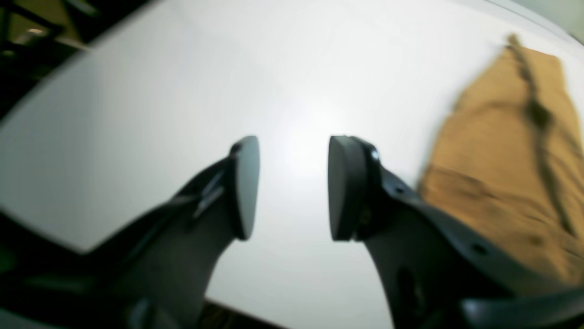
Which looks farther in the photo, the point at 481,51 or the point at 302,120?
the point at 481,51

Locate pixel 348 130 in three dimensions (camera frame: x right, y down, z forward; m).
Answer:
(0.064, -0.046, 0.310)

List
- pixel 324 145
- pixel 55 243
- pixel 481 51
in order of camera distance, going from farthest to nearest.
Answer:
pixel 481 51 → pixel 324 145 → pixel 55 243

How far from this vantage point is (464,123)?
34.1 centimetres

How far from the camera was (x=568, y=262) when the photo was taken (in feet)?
0.834

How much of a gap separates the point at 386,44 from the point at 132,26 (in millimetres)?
397

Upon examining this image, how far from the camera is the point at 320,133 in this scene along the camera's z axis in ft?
0.991

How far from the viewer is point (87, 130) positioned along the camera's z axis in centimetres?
26.6

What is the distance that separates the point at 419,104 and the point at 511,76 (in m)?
0.207

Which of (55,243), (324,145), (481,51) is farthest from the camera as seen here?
(481,51)

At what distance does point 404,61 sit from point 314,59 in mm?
150

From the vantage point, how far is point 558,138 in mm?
345

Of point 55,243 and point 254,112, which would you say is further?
point 254,112

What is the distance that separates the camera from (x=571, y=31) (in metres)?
0.571

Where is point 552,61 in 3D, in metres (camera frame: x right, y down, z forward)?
(0.493, -0.204, 0.467)

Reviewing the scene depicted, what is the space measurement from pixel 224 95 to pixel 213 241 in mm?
265

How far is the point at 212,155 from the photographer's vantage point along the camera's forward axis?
26.6 cm

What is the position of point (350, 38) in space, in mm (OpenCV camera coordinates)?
(89, -215, 412)

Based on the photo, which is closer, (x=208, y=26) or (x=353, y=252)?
(x=353, y=252)

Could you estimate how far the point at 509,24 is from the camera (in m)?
0.526

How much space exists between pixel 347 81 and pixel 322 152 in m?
0.136

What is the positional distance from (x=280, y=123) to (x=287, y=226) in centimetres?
12.9

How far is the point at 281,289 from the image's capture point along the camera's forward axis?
20.6 centimetres
